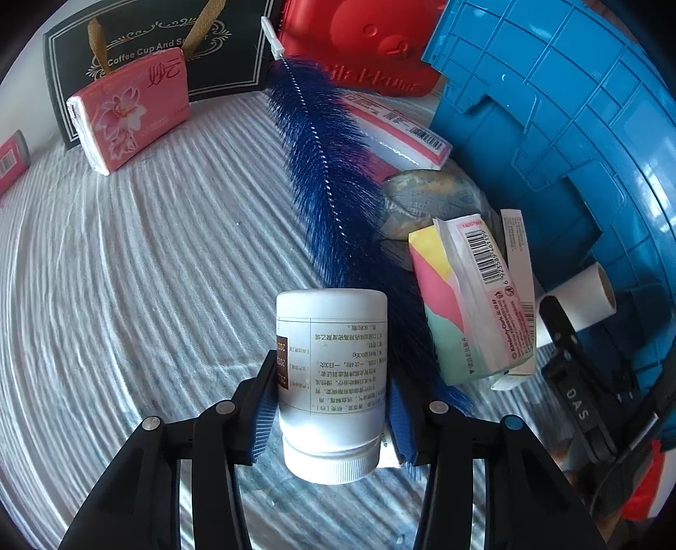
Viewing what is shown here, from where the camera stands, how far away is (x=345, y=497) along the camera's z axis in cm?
11.3

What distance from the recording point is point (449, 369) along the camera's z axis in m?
0.096

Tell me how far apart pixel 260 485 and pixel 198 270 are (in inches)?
5.18

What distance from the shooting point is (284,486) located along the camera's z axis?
0.109 meters

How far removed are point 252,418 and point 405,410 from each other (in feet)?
0.160

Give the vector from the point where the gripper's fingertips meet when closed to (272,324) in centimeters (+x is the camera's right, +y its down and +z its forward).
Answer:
(-3.5, -1.4, 1.7)

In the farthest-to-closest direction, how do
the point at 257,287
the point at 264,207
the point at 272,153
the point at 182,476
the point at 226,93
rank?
1. the point at 226,93
2. the point at 272,153
3. the point at 264,207
4. the point at 257,287
5. the point at 182,476

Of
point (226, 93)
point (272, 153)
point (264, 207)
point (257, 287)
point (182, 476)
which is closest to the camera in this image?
point (182, 476)

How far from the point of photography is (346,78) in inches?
10.86

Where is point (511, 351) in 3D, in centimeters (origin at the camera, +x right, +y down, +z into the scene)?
(7.1, 2.5, 8.4)

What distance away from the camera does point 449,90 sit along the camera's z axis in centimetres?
21.4

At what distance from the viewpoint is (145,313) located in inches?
5.00

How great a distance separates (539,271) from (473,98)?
210 mm

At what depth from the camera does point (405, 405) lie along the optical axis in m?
0.079

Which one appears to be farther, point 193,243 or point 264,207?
point 264,207

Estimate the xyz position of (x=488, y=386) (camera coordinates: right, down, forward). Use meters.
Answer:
(0.120, 0.076, 0.166)

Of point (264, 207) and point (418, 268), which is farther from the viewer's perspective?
point (264, 207)

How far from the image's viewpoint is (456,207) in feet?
0.433

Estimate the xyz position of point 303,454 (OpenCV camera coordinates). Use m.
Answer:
(-0.011, 0.062, 0.084)

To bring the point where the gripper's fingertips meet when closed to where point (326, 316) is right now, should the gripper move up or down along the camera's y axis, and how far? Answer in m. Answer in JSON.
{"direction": "up", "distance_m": 0.026}

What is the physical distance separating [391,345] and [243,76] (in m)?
0.343

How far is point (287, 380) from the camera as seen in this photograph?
90 mm

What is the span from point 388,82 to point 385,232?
339 mm

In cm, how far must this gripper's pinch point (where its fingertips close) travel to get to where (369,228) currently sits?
7.0

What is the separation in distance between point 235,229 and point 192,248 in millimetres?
33

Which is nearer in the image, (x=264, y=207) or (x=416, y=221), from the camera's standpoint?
(x=416, y=221)

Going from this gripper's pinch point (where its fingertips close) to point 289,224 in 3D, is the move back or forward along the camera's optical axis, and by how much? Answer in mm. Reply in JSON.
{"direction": "forward", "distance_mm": 50}
